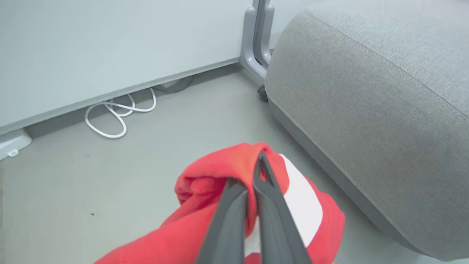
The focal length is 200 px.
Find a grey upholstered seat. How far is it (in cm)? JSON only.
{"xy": [393, 88], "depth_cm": 30.9}
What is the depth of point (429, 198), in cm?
30.4
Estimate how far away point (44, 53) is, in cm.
38.9
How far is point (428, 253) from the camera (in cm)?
35.0
